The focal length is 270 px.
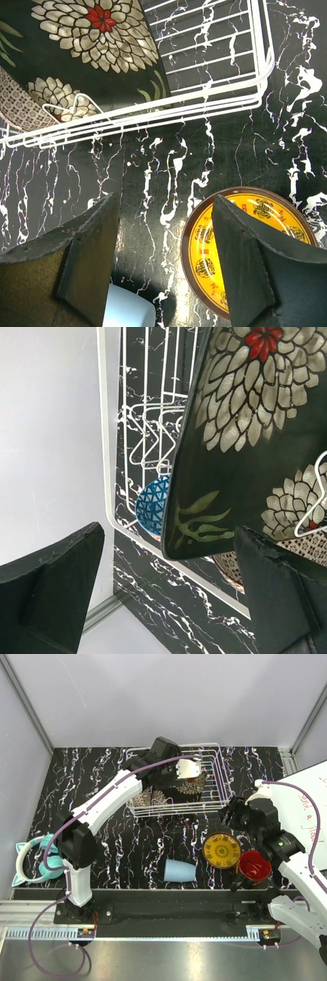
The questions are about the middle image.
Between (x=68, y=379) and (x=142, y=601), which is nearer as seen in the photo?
(x=68, y=379)

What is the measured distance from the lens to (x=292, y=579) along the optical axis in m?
0.08

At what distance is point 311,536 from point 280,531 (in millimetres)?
47

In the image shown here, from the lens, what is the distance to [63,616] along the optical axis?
3.64 inches

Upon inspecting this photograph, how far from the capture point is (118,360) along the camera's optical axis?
0.46 metres

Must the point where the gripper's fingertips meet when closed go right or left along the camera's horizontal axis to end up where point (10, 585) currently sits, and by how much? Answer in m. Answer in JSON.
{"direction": "left", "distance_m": 0.038}

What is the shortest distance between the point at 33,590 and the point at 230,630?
1.544ft

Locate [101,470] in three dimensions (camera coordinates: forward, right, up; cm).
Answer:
(53.7, -12.4, 3.9)

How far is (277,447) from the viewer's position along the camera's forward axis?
0.20m

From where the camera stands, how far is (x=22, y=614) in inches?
2.65

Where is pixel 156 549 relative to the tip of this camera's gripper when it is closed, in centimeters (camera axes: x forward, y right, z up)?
(38.5, -1.7, -9.8)

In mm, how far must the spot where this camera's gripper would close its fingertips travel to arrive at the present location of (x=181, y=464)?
37

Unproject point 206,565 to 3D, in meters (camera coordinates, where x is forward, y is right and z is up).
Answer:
(0.456, 0.074, -0.130)

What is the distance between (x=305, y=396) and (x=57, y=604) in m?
0.21

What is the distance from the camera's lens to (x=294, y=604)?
74 mm

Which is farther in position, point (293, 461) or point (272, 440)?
point (293, 461)

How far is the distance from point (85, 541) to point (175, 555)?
7.2cm

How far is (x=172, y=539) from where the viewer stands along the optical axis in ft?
0.54

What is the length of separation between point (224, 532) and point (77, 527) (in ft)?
1.38

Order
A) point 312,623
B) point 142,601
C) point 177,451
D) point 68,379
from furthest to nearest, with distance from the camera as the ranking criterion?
1. point 142,601
2. point 68,379
3. point 177,451
4. point 312,623

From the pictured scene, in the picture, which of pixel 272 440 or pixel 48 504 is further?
pixel 48 504

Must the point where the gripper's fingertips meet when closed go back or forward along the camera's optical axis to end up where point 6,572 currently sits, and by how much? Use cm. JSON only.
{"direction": "back", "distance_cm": 7.4}

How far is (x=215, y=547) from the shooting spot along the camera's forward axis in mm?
194

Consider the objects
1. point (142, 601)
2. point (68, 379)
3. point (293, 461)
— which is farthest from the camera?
point (142, 601)

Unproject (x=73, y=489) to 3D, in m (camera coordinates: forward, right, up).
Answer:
(0.504, -0.169, 0.001)

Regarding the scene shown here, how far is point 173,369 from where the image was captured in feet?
1.26

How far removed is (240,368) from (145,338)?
29.9cm
